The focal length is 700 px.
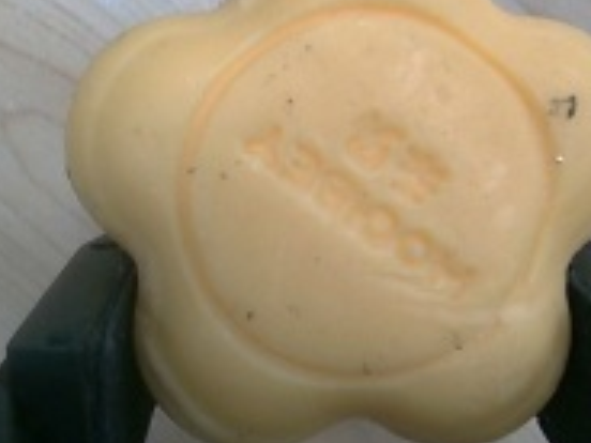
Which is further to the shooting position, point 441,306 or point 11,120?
point 11,120

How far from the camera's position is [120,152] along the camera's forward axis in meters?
0.070

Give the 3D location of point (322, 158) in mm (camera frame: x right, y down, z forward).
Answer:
(3, -6, 68)

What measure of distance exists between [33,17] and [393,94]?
86 mm

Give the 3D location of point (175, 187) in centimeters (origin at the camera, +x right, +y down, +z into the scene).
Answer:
(-1.2, -0.3, 6.9)

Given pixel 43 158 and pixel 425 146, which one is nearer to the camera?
pixel 425 146

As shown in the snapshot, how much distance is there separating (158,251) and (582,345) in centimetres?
4.8

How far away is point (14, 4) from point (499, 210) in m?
0.099

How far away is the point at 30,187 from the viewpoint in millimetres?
127

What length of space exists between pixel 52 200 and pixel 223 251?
0.227ft

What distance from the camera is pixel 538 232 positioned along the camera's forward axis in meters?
0.071

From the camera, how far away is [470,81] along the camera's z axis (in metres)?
0.068

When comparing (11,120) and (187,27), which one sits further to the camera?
(11,120)

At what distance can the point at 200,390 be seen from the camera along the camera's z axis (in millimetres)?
73

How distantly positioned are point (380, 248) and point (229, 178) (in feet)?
0.053

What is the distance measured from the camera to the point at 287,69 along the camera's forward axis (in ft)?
0.220

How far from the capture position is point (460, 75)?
6.8cm

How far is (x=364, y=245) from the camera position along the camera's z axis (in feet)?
0.225

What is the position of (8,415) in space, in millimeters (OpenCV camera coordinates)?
(-27, 18, 65)

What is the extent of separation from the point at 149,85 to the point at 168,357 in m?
0.029

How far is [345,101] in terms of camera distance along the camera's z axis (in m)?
0.067
